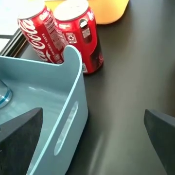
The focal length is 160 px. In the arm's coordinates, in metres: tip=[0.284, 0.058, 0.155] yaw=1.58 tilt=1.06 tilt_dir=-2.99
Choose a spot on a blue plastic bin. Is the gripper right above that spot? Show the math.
Blue plastic bin: pixel (64, 92)
Spot straight below the gripper: (114, 167)
Gap right in the image ~ -0.072 m
Gap up in the image ~ 0.127 m
Image right, in the arm's axes = (cos(yaw), sin(yaw)) = (cos(1.58), sin(1.58)) = (-0.009, 1.000)
Image up, in the arm's axes = (-sin(yaw), cos(yaw)) = (-1.000, -0.009)
Move = gap right * image right + gap up * image up = -0.072 * (-0.009, 1.000) + 0.127 * (-1.000, -0.009) = (-0.126, -0.073) m
Goal = tip + move = (0.284, 0.058) + (-0.126, -0.073) = (0.158, -0.015) m
Distance to move = sqrt((-0.126)**2 + (-0.073)**2) = 0.146 m
Lined up (within 0.02 m)? 0.146 >= 0.02, so no
